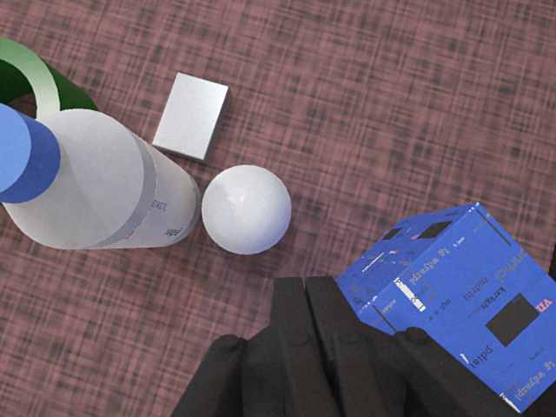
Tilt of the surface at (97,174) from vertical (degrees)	33 degrees
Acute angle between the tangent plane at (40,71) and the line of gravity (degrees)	90 degrees
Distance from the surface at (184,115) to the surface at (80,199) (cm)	12.5 centimeters
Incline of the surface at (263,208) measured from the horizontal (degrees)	25 degrees
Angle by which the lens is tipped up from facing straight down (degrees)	6 degrees
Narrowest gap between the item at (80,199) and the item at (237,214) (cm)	0.9 centimeters
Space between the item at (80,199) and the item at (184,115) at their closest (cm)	0.7 centimeters
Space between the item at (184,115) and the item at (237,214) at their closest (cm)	2.3 centimeters
